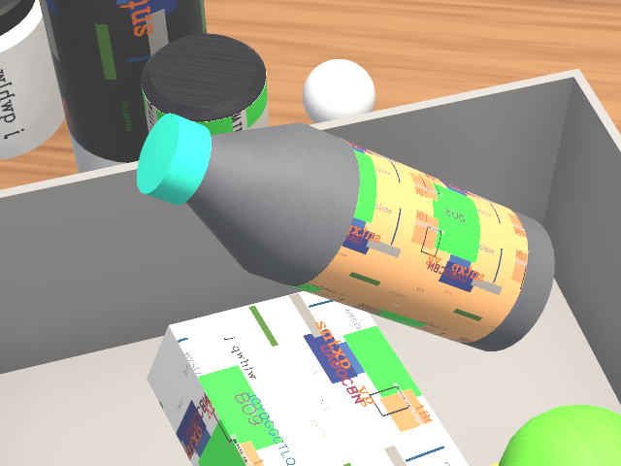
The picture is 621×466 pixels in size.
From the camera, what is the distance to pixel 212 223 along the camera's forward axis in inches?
17.36

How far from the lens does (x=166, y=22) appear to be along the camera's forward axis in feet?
1.81

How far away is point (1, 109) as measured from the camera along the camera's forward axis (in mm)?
634

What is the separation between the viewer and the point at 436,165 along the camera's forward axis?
551 millimetres

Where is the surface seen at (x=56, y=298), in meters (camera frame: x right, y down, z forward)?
(-0.113, 0.029, 0.546)

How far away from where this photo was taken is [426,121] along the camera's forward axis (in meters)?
0.53

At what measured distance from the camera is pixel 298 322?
1.574 feet

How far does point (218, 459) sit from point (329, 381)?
2.06 inches

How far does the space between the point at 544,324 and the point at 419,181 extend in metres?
0.16

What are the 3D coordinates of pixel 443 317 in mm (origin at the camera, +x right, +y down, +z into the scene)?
(52, 33, 479)

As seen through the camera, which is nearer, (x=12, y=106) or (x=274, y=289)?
(x=274, y=289)

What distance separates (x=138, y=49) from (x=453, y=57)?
0.23 m

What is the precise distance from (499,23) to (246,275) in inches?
10.34

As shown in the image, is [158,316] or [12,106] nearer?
[158,316]

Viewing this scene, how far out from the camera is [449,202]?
471mm

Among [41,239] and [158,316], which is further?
[158,316]

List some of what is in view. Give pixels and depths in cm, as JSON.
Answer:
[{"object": "bottle", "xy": [357, 228], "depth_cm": 44.2}]

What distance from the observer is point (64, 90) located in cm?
59.5
